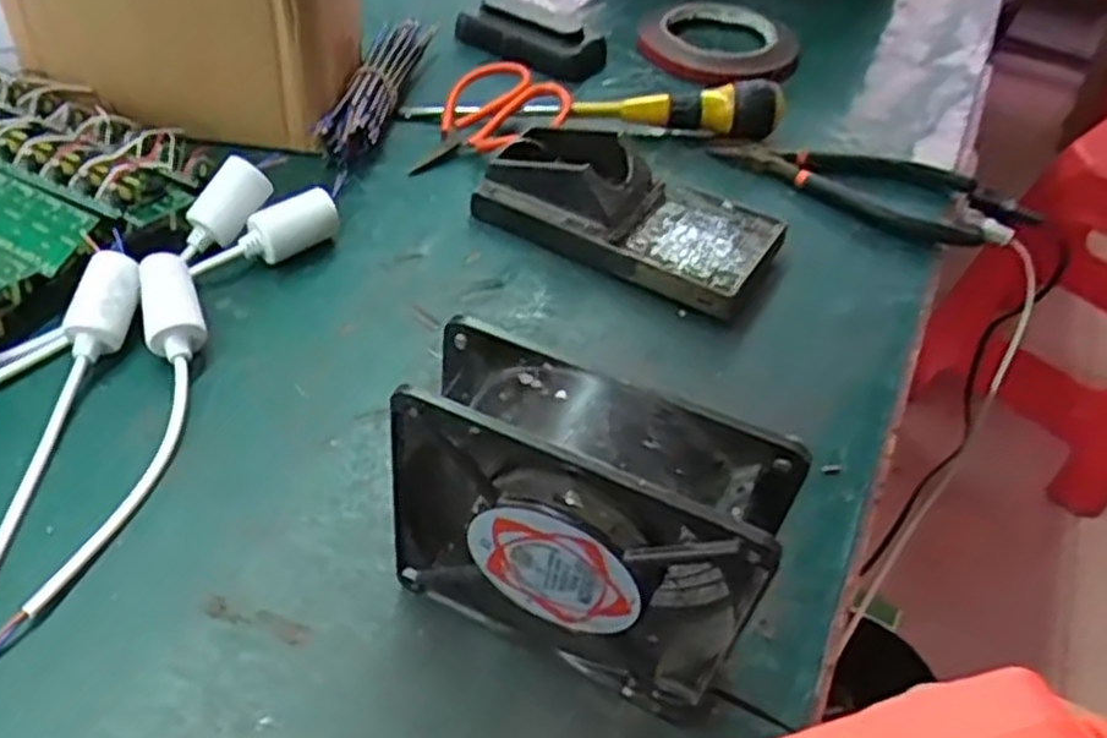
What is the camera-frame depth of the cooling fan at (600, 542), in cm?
30.3
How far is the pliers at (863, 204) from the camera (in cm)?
53.2
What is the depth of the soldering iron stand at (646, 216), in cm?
49.0
